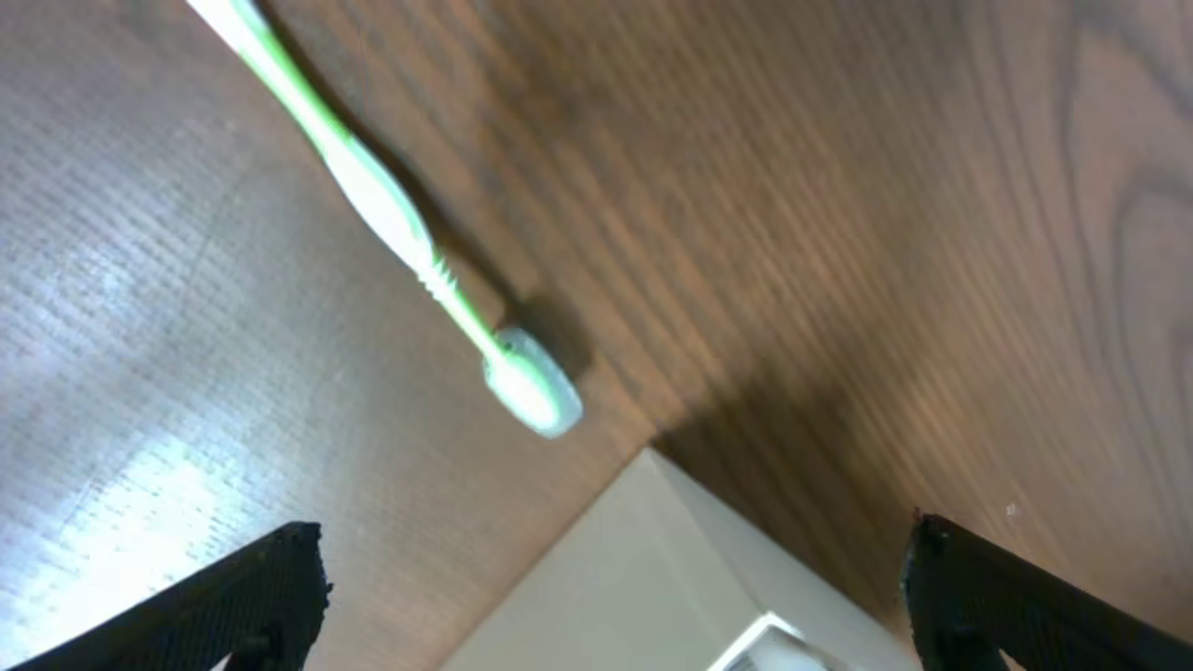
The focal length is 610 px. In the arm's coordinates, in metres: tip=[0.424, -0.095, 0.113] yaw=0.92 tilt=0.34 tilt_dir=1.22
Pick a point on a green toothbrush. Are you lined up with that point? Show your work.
Green toothbrush: pixel (532, 388)
Where the gripper would land: (489, 333)
Error right in the picture ~ 0.012 m
Error up in the picture ~ -0.019 m
Picture right, in the arm's axes = (cos(yaw), sin(yaw)) = (cos(0.92), sin(0.92)) = (0.606, 0.796)
Picture up, in the arm's axes = (-sin(yaw), cos(yaw)) = (-0.796, 0.606)
Move = error right * picture right + error up * picture up = 0.012 * (0.606, 0.796) + (-0.019) * (-0.796, 0.606) = (0.022, -0.002) m
New position = tip + move = (0.424, -0.095) + (0.022, -0.002) = (0.446, -0.097) m
Length of the move = sqrt(0.022**2 + (-0.002)**2) = 0.022 m
Lined up (within 0.02 m)? 0.022 >= 0.02, so no
